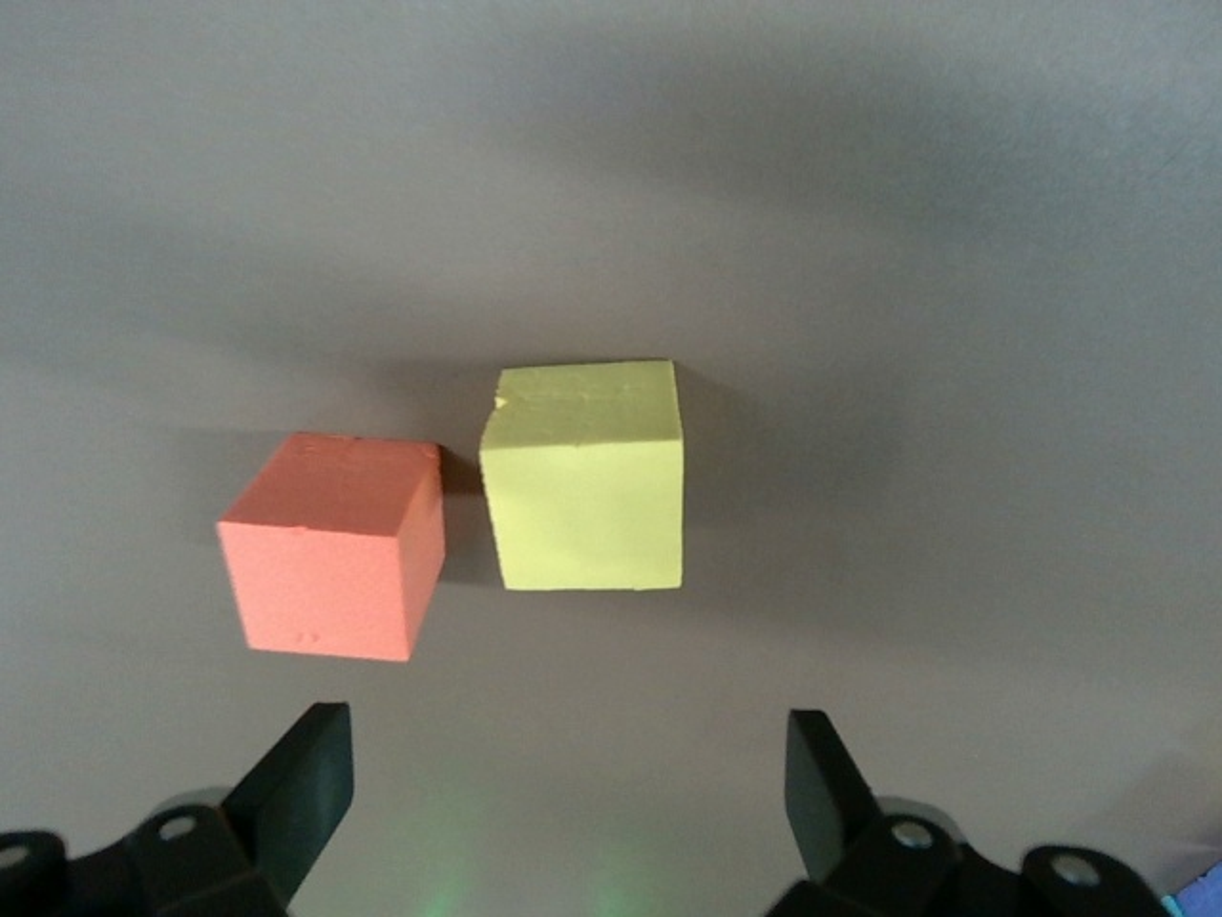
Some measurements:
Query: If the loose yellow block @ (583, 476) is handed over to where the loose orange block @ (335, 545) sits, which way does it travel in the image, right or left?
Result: left
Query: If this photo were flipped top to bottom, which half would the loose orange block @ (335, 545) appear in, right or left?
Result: left
